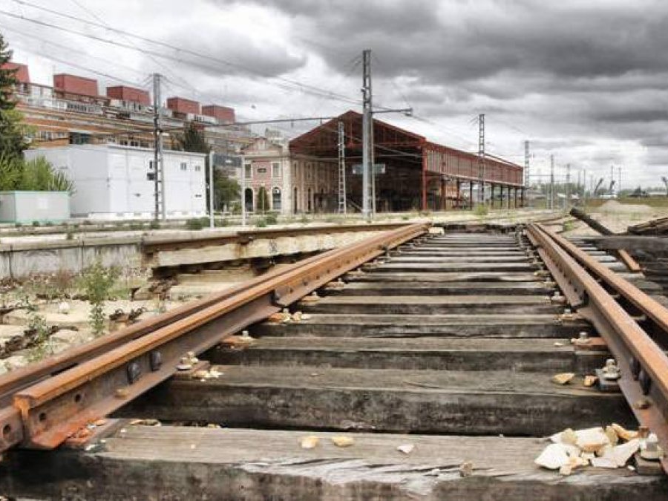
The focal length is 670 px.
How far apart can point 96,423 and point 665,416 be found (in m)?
1.85

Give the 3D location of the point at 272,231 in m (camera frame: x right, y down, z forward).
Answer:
(-1.25, -0.37, 13.62)

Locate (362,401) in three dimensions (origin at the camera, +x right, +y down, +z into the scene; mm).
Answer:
(110, 575, 2566)

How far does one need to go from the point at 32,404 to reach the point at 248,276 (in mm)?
11400

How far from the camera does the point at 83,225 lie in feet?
101

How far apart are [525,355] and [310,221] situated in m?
27.2

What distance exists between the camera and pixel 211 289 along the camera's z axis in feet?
36.3

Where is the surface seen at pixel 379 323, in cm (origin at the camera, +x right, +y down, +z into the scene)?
(27, 43, 400)

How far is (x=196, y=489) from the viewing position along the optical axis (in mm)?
1971

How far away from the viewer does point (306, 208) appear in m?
68.7

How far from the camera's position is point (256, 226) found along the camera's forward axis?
24.8 meters

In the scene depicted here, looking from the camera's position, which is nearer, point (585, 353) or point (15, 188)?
point (585, 353)

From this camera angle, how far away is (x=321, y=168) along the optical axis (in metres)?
70.9

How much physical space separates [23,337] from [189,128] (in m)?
22.2

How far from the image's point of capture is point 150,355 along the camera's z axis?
9.53 ft

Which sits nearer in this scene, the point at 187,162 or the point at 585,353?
the point at 585,353

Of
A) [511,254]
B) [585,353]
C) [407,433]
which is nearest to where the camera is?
[407,433]

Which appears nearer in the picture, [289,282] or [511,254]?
[289,282]

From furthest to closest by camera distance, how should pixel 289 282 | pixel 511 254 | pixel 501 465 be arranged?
pixel 511 254 → pixel 289 282 → pixel 501 465

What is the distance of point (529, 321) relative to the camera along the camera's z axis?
3971 mm

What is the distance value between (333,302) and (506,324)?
4.67ft

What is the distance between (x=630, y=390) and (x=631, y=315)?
1.58 metres

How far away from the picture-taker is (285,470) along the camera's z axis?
1.92 meters
